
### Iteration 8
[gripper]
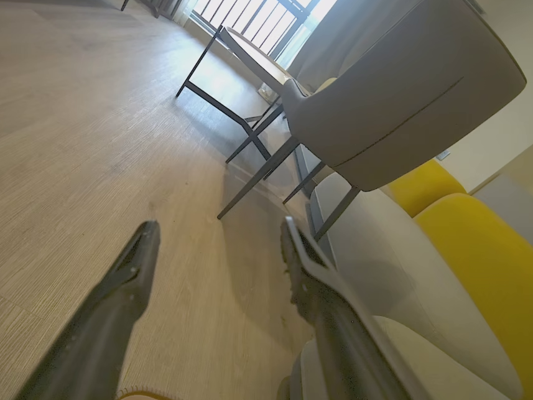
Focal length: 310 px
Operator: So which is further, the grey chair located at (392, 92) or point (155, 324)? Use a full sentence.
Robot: Checking the grey chair located at (392, 92) against point (155, 324), the farther from the camera turns out to be the grey chair located at (392, 92).
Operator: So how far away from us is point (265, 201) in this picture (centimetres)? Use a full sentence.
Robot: The distance from the camera to point (265, 201) is 155 centimeters.
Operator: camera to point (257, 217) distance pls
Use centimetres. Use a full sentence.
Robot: The picture puts point (257, 217) at a depth of 137 centimeters.
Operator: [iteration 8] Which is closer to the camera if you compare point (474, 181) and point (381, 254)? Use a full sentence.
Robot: Of point (381, 254) and point (474, 181), the one nearer the lens is point (381, 254).
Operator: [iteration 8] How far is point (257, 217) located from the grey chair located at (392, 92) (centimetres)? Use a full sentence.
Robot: Taking depth into account, point (257, 217) and the grey chair located at (392, 92) are 73 centimeters apart.

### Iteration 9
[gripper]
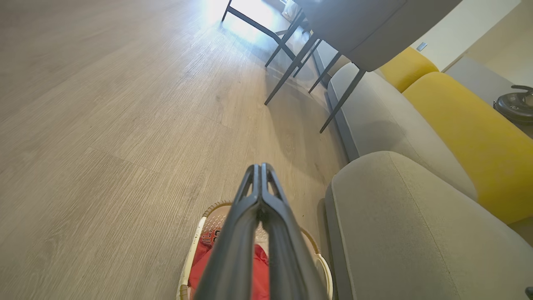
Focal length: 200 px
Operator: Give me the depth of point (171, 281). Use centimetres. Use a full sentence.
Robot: The camera sees point (171, 281) at a depth of 42 centimeters.
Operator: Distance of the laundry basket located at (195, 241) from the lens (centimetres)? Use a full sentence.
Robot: Along the camera's viewing axis, the laundry basket located at (195, 241) is 34 centimeters out.
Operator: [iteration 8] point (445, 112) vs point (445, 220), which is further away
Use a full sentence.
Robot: From the camera's viewpoint, the farther of point (445, 112) and point (445, 220) is point (445, 220).
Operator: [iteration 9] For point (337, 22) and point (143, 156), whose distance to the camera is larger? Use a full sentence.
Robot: Of the two, point (337, 22) and point (143, 156), the farther is point (337, 22).
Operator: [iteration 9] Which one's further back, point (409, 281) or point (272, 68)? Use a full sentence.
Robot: Of point (409, 281) and point (272, 68), the more distant from the viewpoint is point (272, 68).
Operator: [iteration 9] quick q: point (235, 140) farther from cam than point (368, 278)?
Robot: yep
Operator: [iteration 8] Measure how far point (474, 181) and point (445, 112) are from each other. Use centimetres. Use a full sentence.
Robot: The direct distance between point (474, 181) and point (445, 112) works out to 175 centimeters.
